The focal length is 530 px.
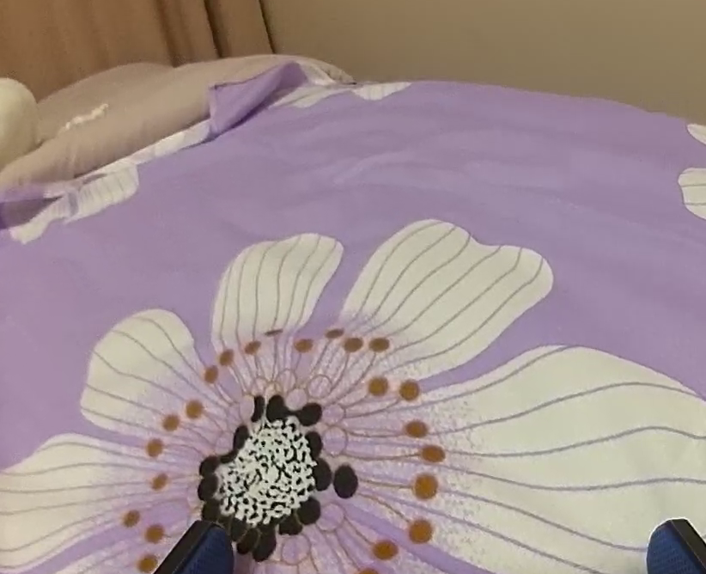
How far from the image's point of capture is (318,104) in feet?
1.522

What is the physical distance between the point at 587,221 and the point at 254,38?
138.0 cm

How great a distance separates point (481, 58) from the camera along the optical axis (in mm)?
848

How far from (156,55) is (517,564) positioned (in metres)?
1.417

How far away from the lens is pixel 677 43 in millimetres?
553

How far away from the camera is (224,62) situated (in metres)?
0.670

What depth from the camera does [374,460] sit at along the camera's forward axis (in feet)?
0.406

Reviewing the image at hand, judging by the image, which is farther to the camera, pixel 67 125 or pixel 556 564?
pixel 67 125

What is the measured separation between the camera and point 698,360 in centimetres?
11.8

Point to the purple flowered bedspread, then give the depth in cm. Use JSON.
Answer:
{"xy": [532, 200], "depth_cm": 21.0}

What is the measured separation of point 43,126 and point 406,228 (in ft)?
2.128

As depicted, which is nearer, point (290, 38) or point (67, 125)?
point (67, 125)

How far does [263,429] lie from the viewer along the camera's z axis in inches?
5.69

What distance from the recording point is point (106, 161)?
0.519 m

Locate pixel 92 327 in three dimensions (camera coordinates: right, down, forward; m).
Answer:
(-0.125, 0.014, 0.230)

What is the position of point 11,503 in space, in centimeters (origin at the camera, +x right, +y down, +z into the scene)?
(-12.1, 6.5, 14.3)

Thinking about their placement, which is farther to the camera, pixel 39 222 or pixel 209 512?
pixel 39 222

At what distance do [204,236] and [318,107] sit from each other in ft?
0.734
